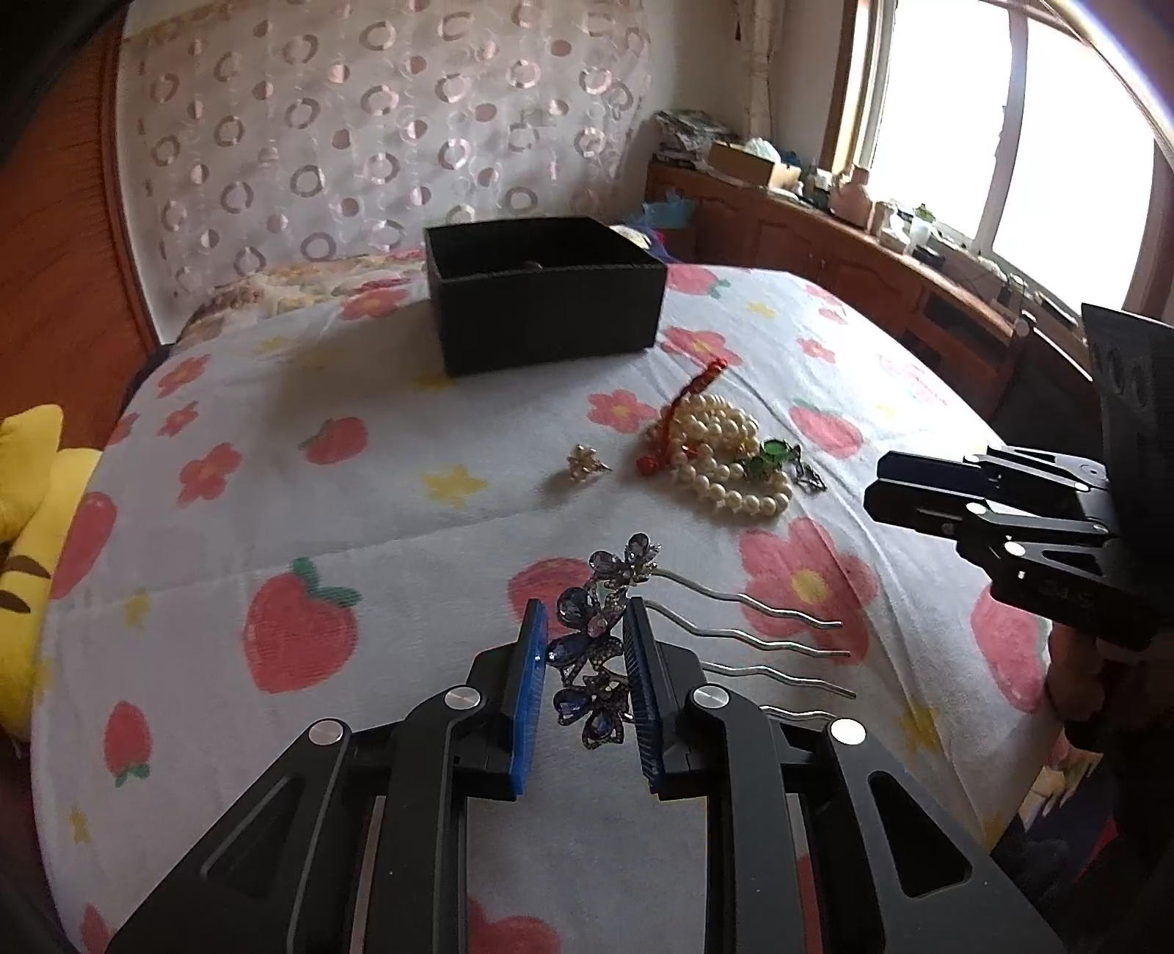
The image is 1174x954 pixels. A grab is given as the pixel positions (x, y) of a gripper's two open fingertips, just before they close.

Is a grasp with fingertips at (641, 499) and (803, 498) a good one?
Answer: No

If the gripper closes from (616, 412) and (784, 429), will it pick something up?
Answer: Yes

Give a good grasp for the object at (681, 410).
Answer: [[633, 434], [770, 428]]

